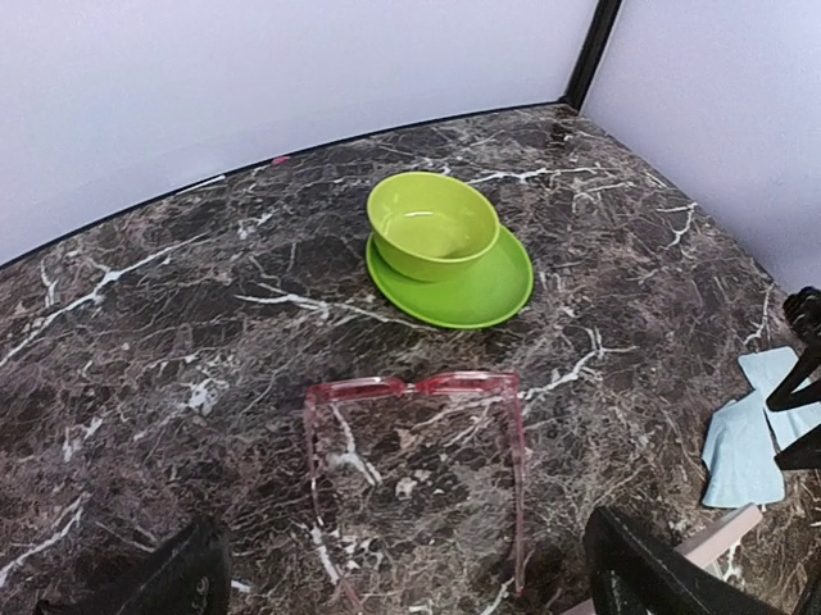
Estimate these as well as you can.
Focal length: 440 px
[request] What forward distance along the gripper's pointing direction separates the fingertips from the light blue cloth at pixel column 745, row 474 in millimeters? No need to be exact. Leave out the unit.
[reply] 151
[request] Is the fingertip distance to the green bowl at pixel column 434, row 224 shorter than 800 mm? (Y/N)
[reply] Y.
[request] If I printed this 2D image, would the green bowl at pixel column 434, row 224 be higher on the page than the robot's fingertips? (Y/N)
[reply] Y.
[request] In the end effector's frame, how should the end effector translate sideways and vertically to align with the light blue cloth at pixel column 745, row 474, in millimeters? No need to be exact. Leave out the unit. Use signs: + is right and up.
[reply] [316, -174]
